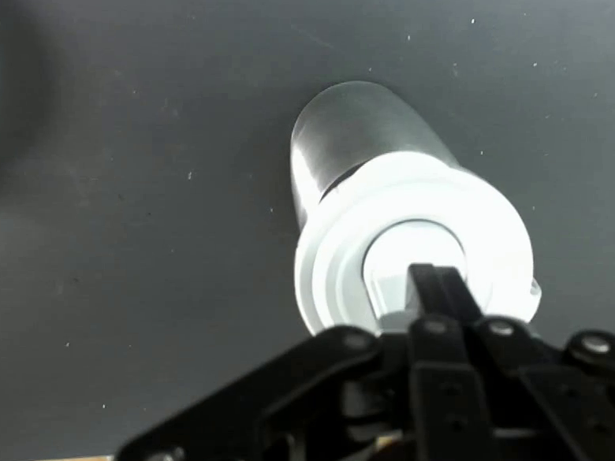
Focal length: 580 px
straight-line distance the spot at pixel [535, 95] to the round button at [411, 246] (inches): 10.8
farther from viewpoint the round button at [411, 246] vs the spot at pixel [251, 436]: round button at [411, 246]
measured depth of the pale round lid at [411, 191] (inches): 7.6
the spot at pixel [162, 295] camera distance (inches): 18.6
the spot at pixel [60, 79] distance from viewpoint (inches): 16.3
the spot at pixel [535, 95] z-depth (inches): 16.5
